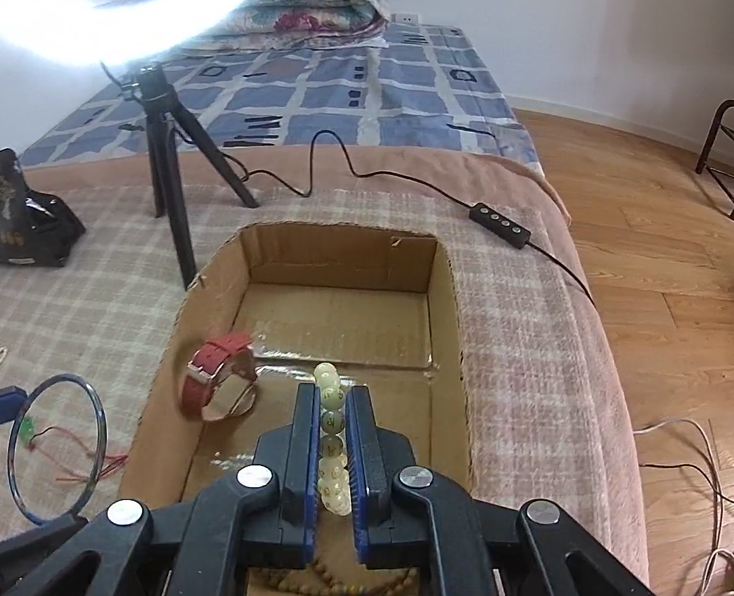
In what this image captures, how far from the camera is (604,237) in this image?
955mm

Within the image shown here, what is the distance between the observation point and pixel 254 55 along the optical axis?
90.6cm

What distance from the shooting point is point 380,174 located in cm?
48.3

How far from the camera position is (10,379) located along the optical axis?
271 mm

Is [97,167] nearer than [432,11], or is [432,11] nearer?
[97,167]

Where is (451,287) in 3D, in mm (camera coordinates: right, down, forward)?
(57, -7, 277)

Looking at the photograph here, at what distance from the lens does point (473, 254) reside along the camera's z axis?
0.392m

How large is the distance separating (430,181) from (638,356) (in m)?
0.589

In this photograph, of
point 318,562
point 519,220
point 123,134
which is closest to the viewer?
point 318,562

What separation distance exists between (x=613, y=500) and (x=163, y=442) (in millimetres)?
304

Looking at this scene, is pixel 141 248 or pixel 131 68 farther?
pixel 141 248

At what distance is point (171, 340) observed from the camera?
0.791ft

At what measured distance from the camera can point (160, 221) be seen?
0.422 meters

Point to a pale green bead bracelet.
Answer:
[330,429]

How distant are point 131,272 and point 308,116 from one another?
1.362ft

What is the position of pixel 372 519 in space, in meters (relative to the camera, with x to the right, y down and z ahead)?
(0.002, 0.043, 0.073)

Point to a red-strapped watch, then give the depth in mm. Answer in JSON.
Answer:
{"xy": [214, 358], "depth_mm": 237}

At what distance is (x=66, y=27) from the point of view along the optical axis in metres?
0.205

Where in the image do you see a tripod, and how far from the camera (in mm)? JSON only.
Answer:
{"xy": [166, 168], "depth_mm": 317}

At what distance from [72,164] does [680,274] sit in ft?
4.488
